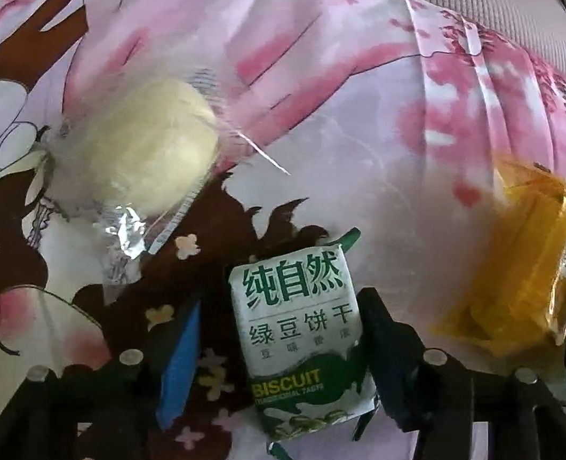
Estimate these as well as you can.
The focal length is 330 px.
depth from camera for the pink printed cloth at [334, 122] Approximately 14.9 centimeters
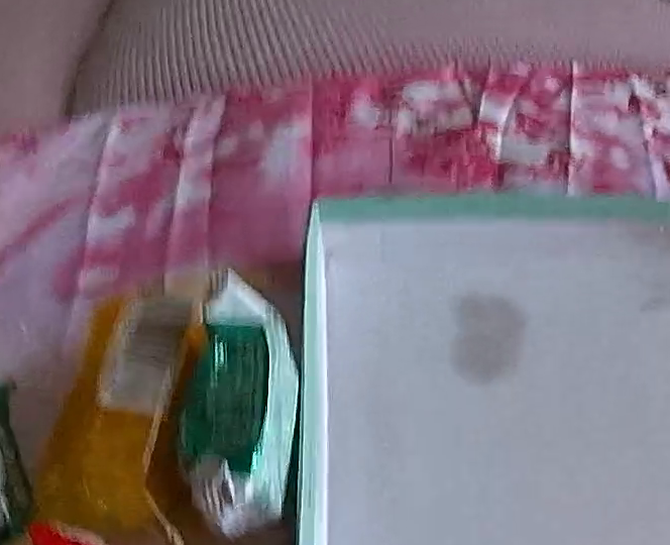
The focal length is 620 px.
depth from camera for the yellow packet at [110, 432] Approximately 17.7 centimeters
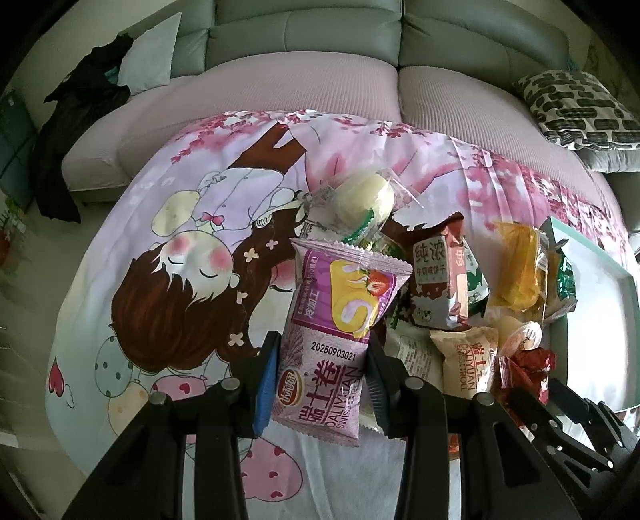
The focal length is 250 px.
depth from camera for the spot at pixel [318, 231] Approximately 22.3 centimeters
